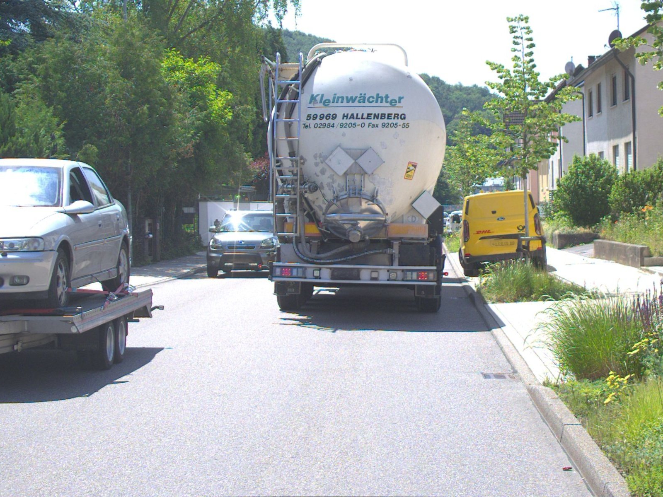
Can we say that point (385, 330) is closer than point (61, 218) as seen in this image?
No

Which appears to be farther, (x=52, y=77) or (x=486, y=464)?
(x=52, y=77)

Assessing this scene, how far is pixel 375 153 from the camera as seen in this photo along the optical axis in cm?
1894

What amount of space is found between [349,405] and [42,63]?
26362mm

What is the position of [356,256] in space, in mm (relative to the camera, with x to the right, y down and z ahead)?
(338, 111, 19551)

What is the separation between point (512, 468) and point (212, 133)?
1306 inches

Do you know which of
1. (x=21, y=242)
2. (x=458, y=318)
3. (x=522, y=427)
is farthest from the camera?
(x=458, y=318)

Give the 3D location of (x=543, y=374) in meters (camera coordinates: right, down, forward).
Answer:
(2.00, 1.19, 13.48)

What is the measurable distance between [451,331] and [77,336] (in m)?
6.42

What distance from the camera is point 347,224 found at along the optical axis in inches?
767

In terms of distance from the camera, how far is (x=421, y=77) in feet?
63.7

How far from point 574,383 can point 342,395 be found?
1.95 metres

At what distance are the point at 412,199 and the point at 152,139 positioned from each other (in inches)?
658

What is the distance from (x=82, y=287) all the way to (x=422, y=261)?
24.9ft

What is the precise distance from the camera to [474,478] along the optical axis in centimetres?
840

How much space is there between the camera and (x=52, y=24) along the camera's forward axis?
4331 centimetres

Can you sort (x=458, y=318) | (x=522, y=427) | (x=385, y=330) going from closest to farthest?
(x=522, y=427)
(x=385, y=330)
(x=458, y=318)

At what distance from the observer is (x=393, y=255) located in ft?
62.9

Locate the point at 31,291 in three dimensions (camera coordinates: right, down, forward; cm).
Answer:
(-256, 37, 1212)

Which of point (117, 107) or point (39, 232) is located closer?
point (39, 232)

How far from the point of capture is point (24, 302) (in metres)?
14.4

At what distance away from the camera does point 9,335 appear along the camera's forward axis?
40.3 feet

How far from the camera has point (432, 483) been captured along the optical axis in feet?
27.2
